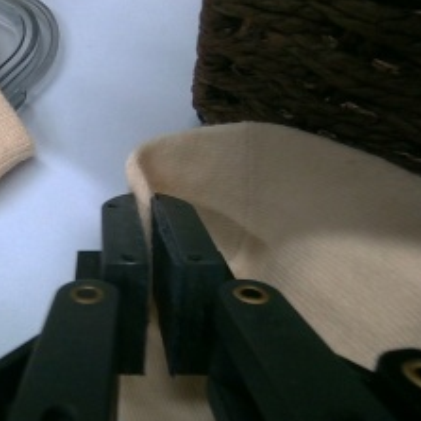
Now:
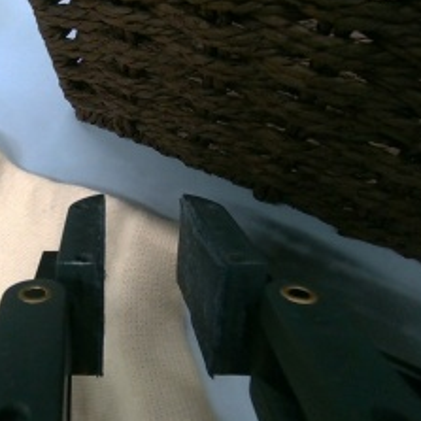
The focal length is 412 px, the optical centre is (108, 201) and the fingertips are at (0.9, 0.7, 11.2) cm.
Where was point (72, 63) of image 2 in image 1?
[227, 68]
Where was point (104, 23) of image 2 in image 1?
[325, 25]
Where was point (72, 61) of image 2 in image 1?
[228, 65]
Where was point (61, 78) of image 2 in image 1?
[202, 84]
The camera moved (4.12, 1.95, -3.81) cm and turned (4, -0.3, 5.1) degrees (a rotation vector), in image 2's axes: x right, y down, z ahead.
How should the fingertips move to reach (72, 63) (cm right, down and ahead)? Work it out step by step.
Same point in image 1: (227, 68)
Lens distortion: small
Without the rotation = (227, 68) rotated by (-4, 0.3, -5.1) degrees = (216, 89)
Parallax in x = 216 - 72 = 144 px
Pixels from centre = 216 - 108 = 108 px
Depth = (focal length * move right - pixels from centre * move ahead) / parallax = (412 * 4.12 - 108 * (-3.81)) / 144 = (1697.44 - (-411.48)) / 144 = 2108.92 / 144 = 14.6 cm
Right of the camera = (x - centre x) * depth / focal length = (72 - 108) * 14.6 / 412 = -1.3 cm
Down from the camera = (y - centre y) * depth / focal length = (63 - 201) * 14.6 / 412 = -4.9 cm
From the fingertips = (right, down, depth) - fingertips = (-1.3, -4.9, 14.6) - (0.9, 0.7, 11.2) = (-2.2, -5.6, 3.4) cm
Between the fingers? no
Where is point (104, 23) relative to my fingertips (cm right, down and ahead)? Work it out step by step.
Same point in image 1: (325, 25)
Lens distortion: small
Without the rotation = (325, 25) rotated by (-4, 0.3, -5.1) degrees = (307, 40)
Parallax in x = 307 - 104 = 203 px
Pixels from centre = 307 - 108 = 199 px
Depth = (focal length * move right - pixels from centre * move ahead) / parallax = (412 * 4.12 - 199 * (-3.81)) / 203 = (1697.44 - (-758.19)) / 203 = 2455.63 / 203 = 12.1 cm
Right of the camera = (x - centre x) * depth / focal length = (104 - 108) * 12.1 / 412 = -0.1 cm
Down from the camera = (y - centre y) * depth / focal length = (23 - 201) * 12.1 / 412 = -5.2 cm
From the fingertips = (right, down, depth) - fingertips = (-0.1, -5.2, 12.1) - (0.9, 0.7, 11.2) = (-1.0, -5.9, 0.9) cm
Between the fingers? no
